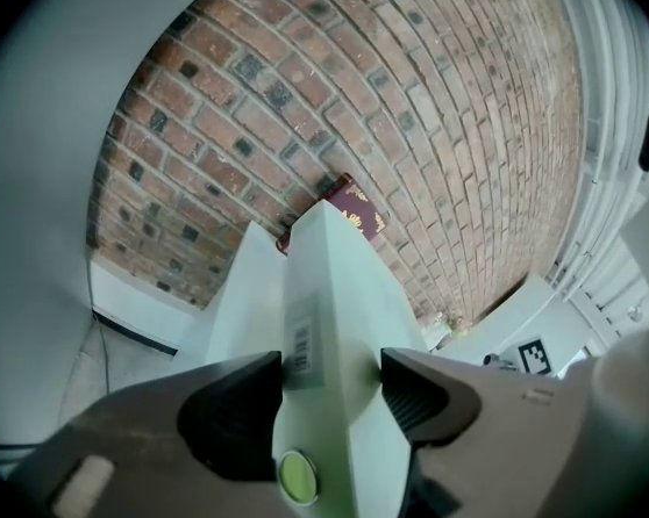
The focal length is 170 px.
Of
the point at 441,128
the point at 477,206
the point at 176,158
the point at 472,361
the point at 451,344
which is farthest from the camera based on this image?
the point at 451,344

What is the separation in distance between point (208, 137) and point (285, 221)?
0.775 feet

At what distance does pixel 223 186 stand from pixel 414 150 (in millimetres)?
429

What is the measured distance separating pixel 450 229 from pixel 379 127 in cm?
41.6

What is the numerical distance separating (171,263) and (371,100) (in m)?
0.608

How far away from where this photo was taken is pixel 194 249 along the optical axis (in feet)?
1.252

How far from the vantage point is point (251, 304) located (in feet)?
0.843

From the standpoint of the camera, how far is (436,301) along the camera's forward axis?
2.608ft

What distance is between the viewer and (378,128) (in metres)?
0.305

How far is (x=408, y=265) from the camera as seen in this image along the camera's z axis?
0.578 meters

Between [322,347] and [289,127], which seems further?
[289,127]

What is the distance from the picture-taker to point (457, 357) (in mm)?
1098

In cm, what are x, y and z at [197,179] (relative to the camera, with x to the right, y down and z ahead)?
(-26.0, -16.3, 29.5)

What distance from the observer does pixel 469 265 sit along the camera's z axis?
2.209ft

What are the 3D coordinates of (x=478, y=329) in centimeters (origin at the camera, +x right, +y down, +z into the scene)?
(125.8, 57.5, 109.5)

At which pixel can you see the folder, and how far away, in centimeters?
[340,343], 8.1 centimeters

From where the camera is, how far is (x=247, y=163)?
0.997ft

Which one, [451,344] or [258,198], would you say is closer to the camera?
[258,198]
